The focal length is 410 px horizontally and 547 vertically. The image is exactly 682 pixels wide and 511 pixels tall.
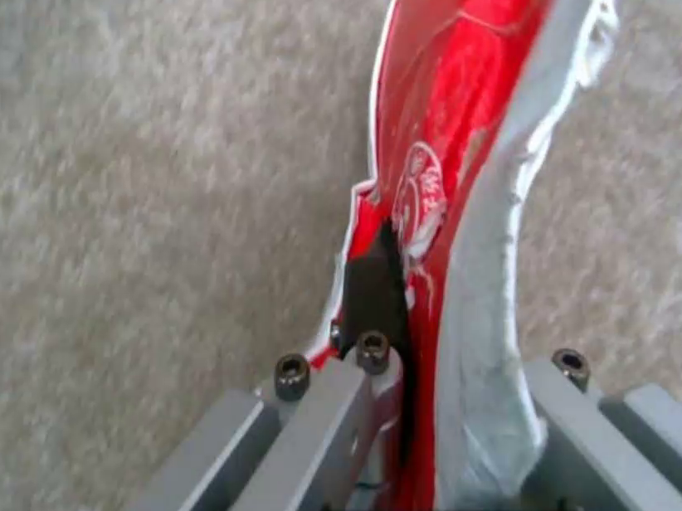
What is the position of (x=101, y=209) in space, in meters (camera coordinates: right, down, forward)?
(-0.081, -0.012, 0.143)

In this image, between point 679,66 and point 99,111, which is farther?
point 679,66

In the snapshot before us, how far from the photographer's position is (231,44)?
17.2 centimetres

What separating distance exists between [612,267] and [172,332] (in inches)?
6.47

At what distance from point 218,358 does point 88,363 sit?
3.8 centimetres

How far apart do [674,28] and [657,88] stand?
0.040 metres

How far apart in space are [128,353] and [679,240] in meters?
0.213

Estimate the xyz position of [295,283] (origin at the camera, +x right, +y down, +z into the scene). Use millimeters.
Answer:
(-15, 7, 140)

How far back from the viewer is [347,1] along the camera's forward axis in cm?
18.7

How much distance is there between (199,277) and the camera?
0.452 feet

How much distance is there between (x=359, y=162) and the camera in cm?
15.8

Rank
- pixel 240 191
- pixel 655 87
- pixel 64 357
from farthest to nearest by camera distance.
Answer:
pixel 655 87 → pixel 240 191 → pixel 64 357

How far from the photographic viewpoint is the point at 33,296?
132mm

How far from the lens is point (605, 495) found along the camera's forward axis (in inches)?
2.40

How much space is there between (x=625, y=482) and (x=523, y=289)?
0.094 metres

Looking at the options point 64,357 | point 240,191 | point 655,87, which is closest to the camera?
point 64,357

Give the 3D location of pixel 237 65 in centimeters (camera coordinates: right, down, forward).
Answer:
(-4.2, -5.9, 16.8)

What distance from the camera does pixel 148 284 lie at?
0.444ft

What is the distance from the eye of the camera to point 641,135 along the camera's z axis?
0.586 ft

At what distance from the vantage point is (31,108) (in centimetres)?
15.4

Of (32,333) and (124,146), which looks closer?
(32,333)

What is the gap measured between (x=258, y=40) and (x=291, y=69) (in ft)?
0.059

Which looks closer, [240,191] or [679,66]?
[240,191]
